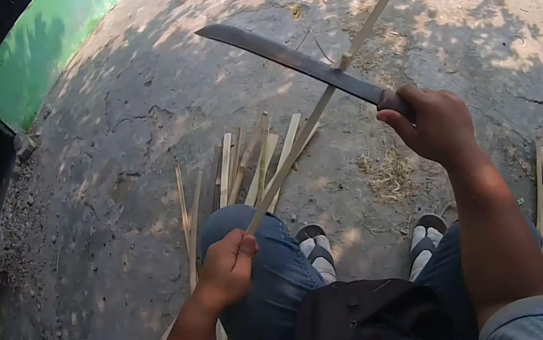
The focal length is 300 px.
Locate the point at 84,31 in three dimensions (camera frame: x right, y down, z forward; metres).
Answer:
(-1.389, -0.893, 1.622)

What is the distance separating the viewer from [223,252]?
0.376 m

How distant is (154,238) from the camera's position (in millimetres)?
925

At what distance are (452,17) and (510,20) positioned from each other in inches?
11.80

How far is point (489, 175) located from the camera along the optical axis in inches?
11.46

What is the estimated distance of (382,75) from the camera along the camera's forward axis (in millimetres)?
958

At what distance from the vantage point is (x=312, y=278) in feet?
1.542

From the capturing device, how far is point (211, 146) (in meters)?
1.004

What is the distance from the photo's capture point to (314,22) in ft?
3.778

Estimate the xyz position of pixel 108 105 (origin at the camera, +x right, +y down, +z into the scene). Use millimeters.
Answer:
(-793, -277, 1228)

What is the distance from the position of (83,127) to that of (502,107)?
5.736 feet

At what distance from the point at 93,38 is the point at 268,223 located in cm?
190.1

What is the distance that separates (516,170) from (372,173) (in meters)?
0.484

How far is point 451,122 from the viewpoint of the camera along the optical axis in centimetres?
31.9

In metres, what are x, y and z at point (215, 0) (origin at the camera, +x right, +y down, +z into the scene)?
(-0.355, -0.912, 1.437)

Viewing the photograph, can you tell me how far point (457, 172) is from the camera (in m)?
0.316

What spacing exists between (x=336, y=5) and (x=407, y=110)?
1071 millimetres
